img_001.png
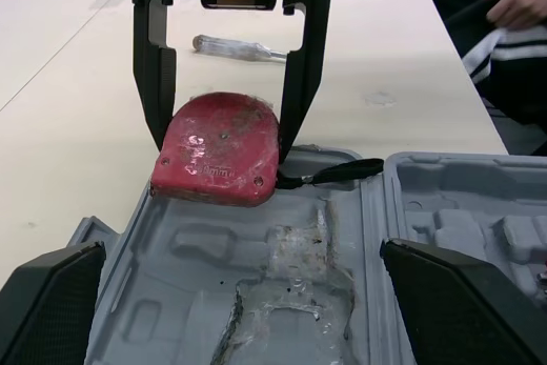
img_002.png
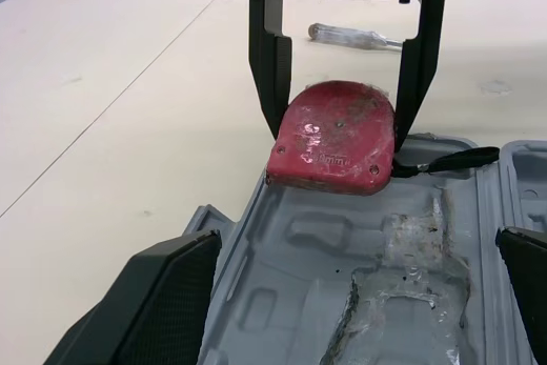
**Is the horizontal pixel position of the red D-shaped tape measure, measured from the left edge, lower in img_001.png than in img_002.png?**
yes

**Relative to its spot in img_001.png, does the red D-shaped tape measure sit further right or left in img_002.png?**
right

